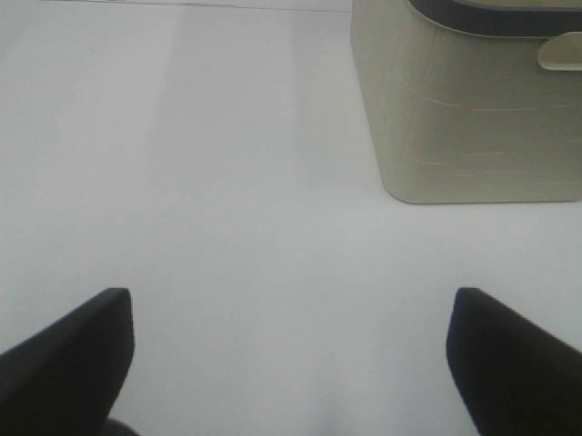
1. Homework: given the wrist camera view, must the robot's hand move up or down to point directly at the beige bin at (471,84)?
up
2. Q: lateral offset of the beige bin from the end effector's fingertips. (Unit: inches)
right by 5.3
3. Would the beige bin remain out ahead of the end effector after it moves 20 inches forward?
No
